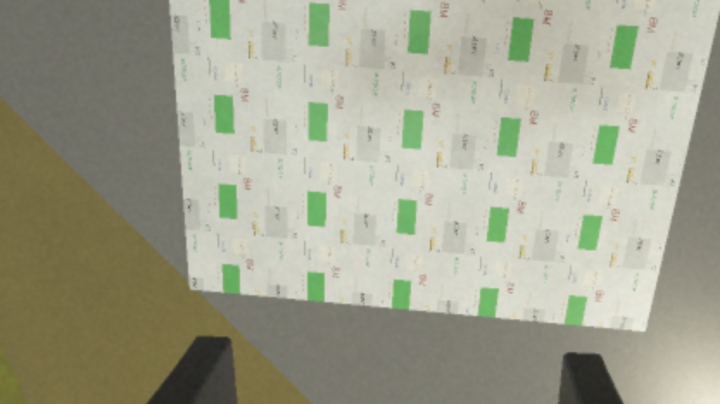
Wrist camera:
measured fingertip distance to the sheet of paper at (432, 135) (millimetres): 202
finger-to-point (18, 116) gap (millimetres): 320
hand lateral shift for point (598, 47) (millimetres): right by 95
Camera frame vertical offset sign from the tool axis for point (598, 47): up
fingertip plane to point (598, 47) (millimetres): 199
